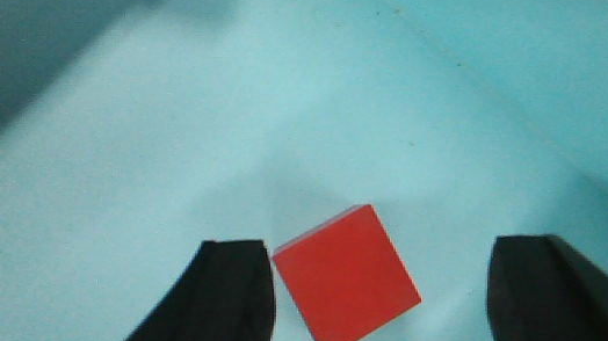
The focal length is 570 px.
Query: Given a maximum jaw aperture of 0.07 metres, is the red cube near column 346, row 278 narrow enough to be grasped between the jaws?
Result: yes
Query: can you tell me if the teal tub near column 432, row 42 is down or up from the red cube near column 346, row 278 in the picture?
Result: up
Query: Camera stays still; the teal tub near column 432, row 42 moves. Right or left to be horizontally centred?
Result: left
